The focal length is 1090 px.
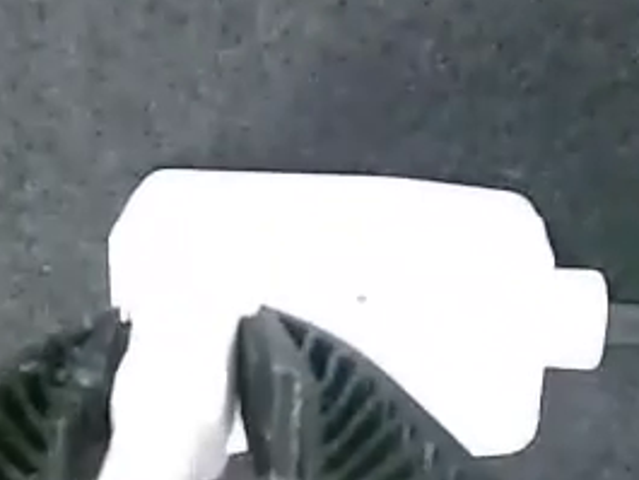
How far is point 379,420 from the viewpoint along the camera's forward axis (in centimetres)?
11.1

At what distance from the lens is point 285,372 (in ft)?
0.394

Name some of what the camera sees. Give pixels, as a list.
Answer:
- white two-prong plug [331,281]

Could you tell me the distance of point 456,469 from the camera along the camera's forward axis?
10.4 cm

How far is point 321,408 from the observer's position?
0.115 m
